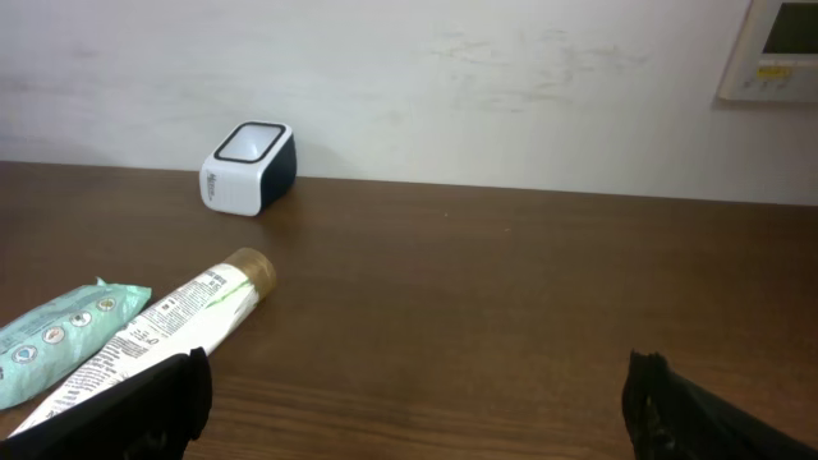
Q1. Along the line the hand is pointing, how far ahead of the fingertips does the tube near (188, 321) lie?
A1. 7 in

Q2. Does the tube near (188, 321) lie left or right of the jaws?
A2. left

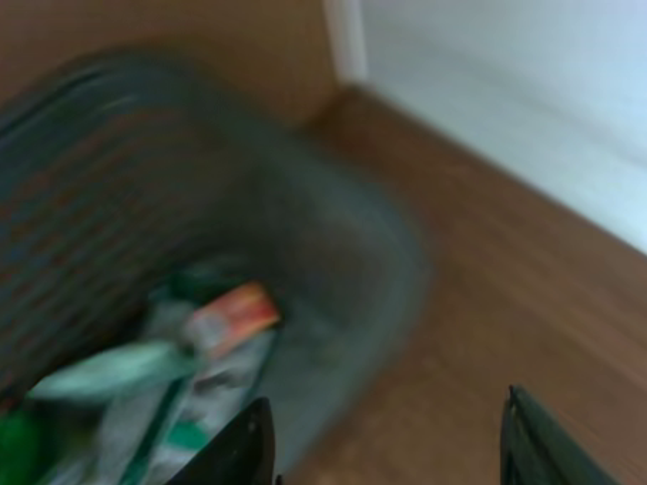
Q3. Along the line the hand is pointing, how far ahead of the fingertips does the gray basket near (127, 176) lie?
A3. 12 in

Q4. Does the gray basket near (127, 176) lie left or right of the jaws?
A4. left

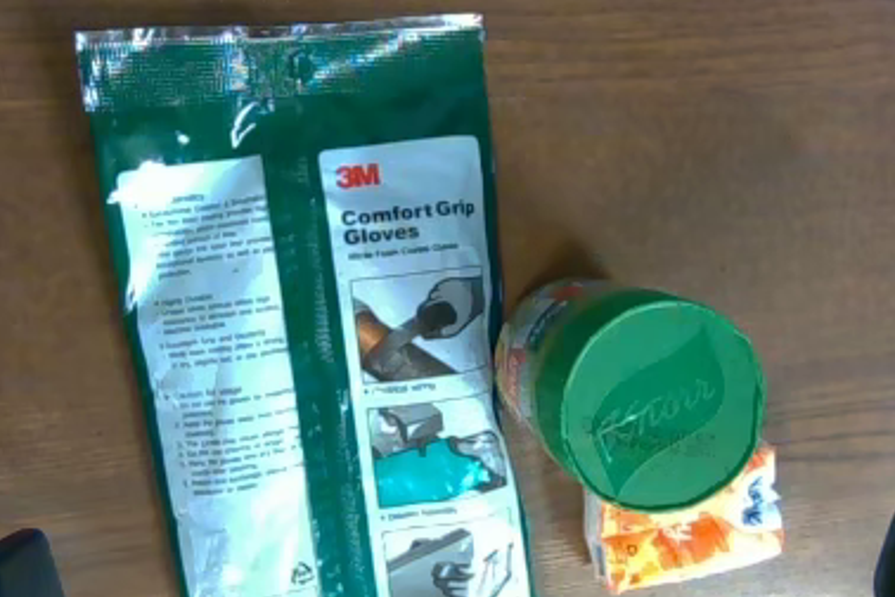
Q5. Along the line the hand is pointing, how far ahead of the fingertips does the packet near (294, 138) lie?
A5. 8 in

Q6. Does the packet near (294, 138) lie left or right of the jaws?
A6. left

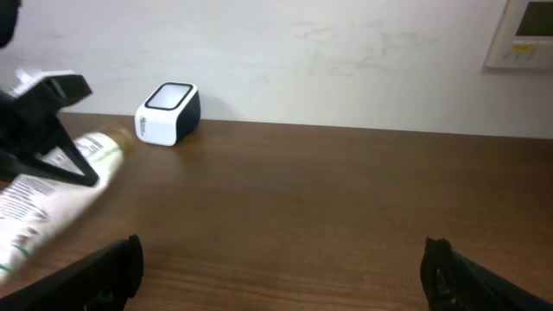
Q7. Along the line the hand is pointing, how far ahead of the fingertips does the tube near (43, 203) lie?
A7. 6 in

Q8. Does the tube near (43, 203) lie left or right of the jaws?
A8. left

